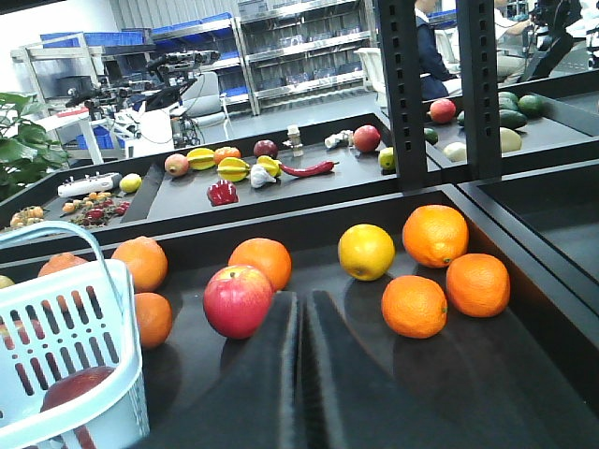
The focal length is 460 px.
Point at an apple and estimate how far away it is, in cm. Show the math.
Pixel: (238, 294)
Endpoints: (220, 333), (253, 267)
Apparent span = √((253 − 220)² + (333 − 267)²) = 74 px
Physical span ≈ 9.5 cm
Distance = focal length × physical span ÷ apparent span = 460 × 9.5 ÷ 74 = 59.1 cm
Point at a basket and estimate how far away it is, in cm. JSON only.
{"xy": [96, 334], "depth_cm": 56.8}
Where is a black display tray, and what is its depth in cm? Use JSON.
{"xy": [510, 378], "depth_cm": 47.0}
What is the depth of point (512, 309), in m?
0.567
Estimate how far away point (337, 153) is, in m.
1.450
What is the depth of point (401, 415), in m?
0.066
